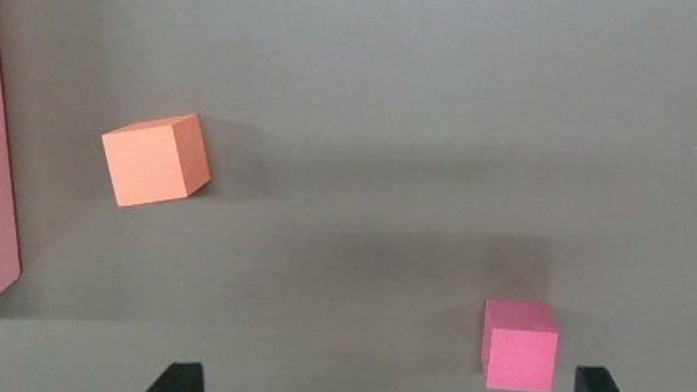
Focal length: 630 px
**Question:** Is the resting block near [521, 337]'s width under 5 inches?
**Answer:** Yes.

